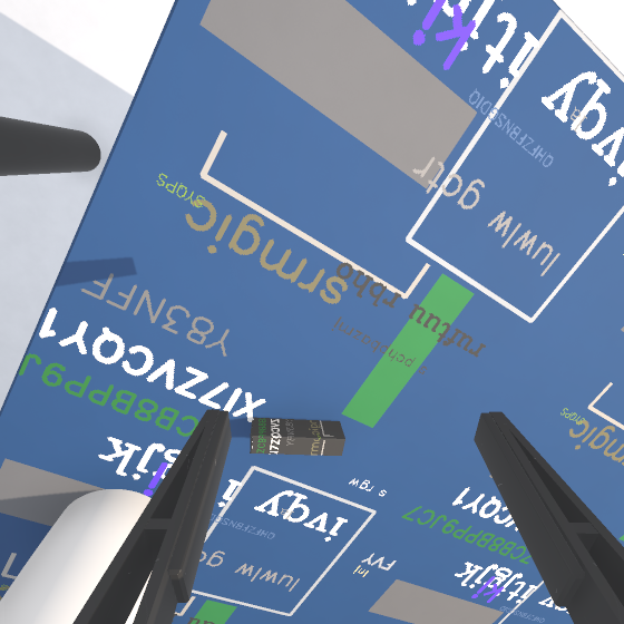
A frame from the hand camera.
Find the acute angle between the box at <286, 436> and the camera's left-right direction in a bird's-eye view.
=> 9°
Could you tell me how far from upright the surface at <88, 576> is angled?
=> 4°
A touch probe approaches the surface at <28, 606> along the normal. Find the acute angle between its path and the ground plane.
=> 4°
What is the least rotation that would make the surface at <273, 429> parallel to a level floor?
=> 90°
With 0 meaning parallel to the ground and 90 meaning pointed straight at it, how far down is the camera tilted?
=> 67°
